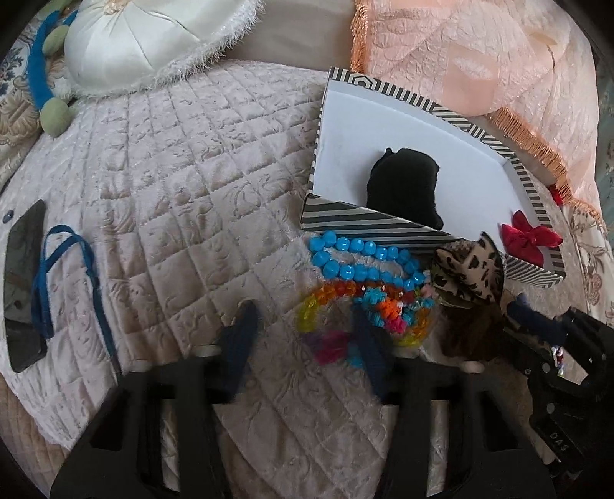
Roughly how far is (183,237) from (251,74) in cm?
27.8

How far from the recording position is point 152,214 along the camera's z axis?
5.66 inches

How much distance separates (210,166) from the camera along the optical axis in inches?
6.84

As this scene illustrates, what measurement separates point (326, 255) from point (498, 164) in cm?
36.4

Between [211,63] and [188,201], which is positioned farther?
[211,63]

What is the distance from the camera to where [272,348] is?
119 millimetres

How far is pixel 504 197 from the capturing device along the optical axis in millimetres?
232

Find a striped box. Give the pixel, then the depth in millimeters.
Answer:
(368, 225), 136 millimeters

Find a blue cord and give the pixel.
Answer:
[43, 294]

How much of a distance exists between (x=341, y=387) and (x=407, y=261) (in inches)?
3.66

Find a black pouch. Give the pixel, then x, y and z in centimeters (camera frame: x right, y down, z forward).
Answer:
[403,184], at (6.3, -4.3, 13.7)

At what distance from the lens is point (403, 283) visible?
144 millimetres

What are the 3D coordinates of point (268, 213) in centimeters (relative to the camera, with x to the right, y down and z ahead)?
(-2.5, -2.6, 16.1)

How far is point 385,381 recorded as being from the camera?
68mm

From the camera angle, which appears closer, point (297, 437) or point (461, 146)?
point (297, 437)

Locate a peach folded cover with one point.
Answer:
(480, 58)

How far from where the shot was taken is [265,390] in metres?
0.107

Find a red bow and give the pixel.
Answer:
(530, 234)

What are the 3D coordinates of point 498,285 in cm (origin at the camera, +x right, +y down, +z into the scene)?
(12.4, 2.2, 11.2)

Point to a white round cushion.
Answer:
(154, 42)

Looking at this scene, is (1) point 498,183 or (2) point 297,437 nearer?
(2) point 297,437

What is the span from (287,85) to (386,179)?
224 mm

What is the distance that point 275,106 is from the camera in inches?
8.99
